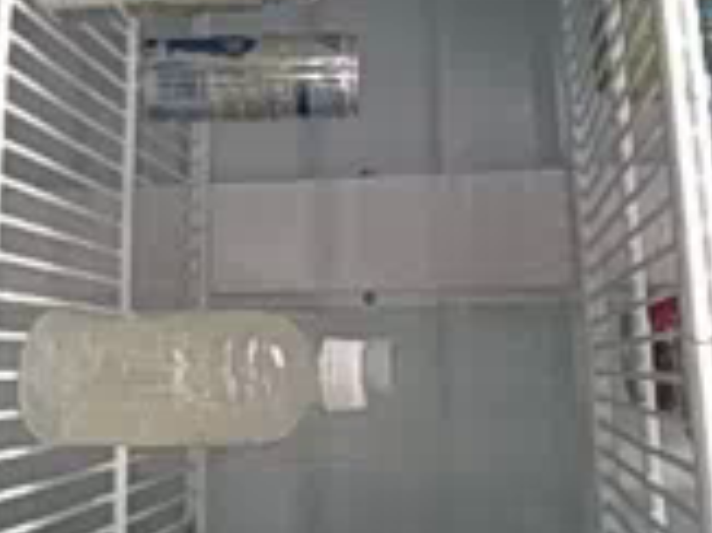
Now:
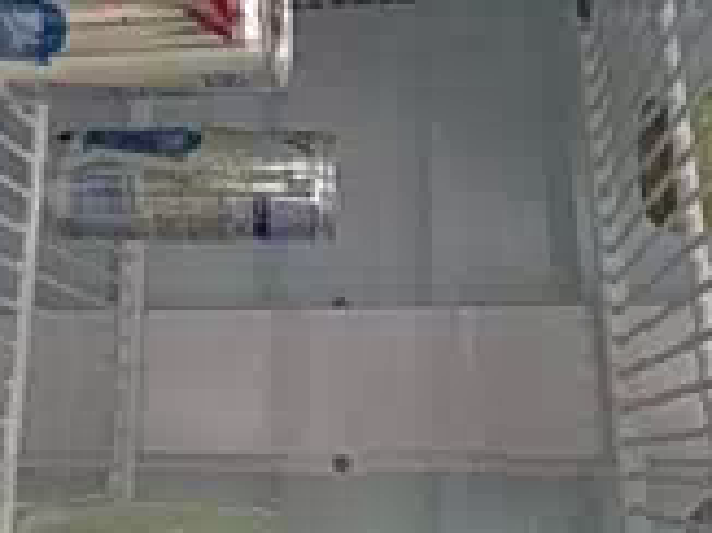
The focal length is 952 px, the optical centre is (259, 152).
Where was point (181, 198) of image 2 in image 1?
[240, 87]
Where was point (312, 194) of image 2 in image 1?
[340, 81]
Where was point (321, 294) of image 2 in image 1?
[351, 166]
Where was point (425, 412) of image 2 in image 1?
[434, 255]
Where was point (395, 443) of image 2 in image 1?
[411, 279]
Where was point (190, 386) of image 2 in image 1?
[248, 241]
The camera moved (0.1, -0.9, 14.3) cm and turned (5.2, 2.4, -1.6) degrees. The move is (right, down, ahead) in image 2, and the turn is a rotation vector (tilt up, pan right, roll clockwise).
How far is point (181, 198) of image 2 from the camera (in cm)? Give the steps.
In image 1: (240, 87)
Lens distortion: small
Corrected for the turn = (240, 87) rotated by (-5.2, -2.4, 1.6) degrees = (201, 172)
Shift in y = 172 - 198 = -26 px
Pixels from centre = 172 - 152 = 20 px
Depth = (focal length * move down - pixels from centre * move ahead) / shift = (952 * (-0.9) - 20 * 14.3) / (-26) = (-856.8 - 286) / (-26) = -1142.8 / (-26) = 44.0 cm
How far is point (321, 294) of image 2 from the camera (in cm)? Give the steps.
In image 1: (351, 166)
Lens distortion: small
Corrected for the turn = (351, 166) rotated by (-5.2, -2.4, 1.6) degrees = (310, 255)
Shift in y = 255 - 294 = -39 px
Pixels from centre = 255 - 152 = 103 px
Depth = (focal length * move down - pixels from centre * move ahead) / shift = (952 * (-0.9) - 103 * 14.3) / (-39) = (-856.8 - 1472.9) / (-39) = -2329.7 / (-39) = 59.7 cm
